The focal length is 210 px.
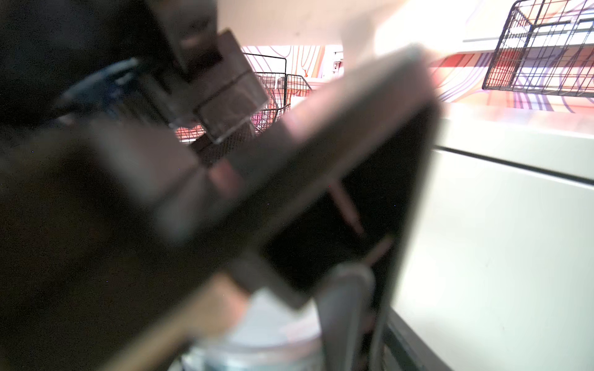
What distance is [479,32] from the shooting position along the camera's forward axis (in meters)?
0.393

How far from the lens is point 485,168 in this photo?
0.454 ft

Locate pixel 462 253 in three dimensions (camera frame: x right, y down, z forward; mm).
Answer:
(138, 50, 161)

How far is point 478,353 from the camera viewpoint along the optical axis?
0.167 m

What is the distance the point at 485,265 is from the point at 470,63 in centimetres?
45.4

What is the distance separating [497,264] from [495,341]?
61 millimetres

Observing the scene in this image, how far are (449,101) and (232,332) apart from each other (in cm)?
57.3

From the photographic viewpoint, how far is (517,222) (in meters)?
0.132

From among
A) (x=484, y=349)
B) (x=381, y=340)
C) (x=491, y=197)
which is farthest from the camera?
(x=484, y=349)

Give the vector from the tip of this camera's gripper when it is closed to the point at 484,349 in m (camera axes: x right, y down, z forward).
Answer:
(0.158, 0.070, 0.068)

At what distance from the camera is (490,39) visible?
38.1 centimetres

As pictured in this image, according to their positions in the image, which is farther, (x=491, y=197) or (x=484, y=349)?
(x=484, y=349)

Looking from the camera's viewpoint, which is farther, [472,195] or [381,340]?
[472,195]

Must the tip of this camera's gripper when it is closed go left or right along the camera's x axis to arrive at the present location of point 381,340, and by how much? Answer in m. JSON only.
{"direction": "right", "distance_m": 0.025}

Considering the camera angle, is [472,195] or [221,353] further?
[472,195]

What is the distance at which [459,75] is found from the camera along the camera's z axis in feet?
1.433

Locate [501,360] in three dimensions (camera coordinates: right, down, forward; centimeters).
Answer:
(16.2, 12.3, 15.6)

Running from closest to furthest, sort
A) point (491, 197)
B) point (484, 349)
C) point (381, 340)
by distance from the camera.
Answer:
point (381, 340), point (491, 197), point (484, 349)

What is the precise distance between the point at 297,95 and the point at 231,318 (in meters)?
0.639

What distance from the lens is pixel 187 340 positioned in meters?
0.034

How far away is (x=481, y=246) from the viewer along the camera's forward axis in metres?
0.150

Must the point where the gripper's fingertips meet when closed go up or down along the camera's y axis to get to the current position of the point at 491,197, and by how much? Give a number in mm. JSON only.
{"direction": "up", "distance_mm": 43}

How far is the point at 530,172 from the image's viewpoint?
0.403ft

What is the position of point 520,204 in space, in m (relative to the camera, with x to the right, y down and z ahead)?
(0.146, 0.011, 0.129)

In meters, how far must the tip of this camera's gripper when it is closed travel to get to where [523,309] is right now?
0.169

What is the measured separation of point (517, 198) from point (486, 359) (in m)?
0.126

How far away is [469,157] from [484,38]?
1.358 ft
